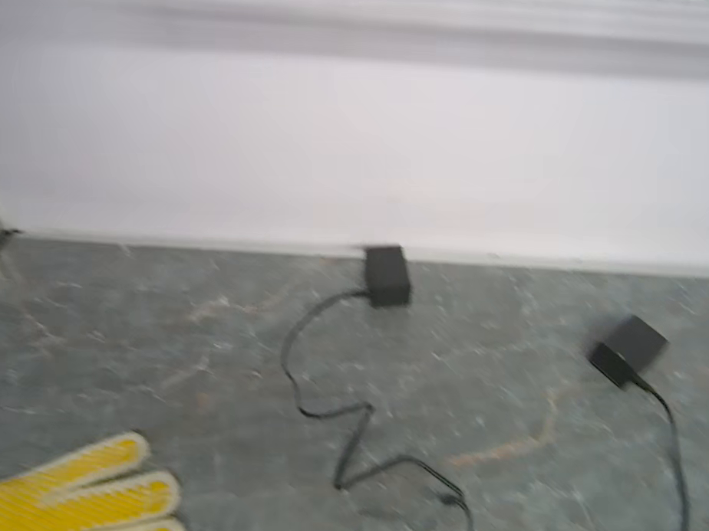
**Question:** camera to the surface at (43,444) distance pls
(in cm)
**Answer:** 36.1 cm.

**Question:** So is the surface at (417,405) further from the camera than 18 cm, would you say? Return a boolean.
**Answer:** True

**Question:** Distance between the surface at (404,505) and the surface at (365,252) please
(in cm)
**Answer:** 20.7 cm.

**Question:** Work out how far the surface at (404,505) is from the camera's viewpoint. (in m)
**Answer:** 0.337 m.

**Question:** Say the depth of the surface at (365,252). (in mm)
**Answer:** 467 mm.

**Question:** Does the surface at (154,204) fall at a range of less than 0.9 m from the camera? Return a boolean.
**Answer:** True

